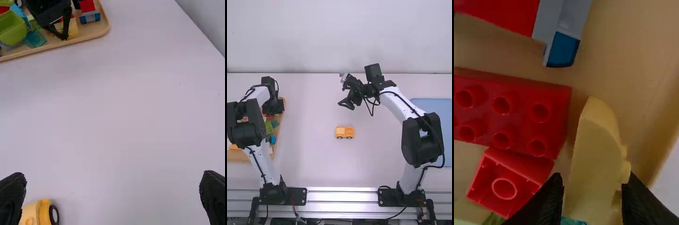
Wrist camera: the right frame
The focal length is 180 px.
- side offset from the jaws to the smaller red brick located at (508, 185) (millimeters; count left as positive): 43
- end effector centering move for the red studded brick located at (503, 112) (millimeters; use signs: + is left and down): [38, -39]
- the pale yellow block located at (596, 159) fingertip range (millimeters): 28
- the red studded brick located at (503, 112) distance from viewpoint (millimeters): 78
